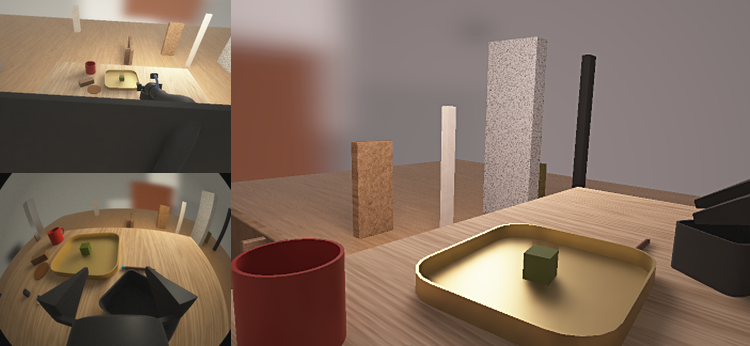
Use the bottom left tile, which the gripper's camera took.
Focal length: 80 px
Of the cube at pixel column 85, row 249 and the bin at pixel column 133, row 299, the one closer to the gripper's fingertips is the bin.
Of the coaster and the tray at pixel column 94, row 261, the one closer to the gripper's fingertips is the tray.
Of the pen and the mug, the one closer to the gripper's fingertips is the pen.
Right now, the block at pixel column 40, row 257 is 389 mm from the gripper tips.
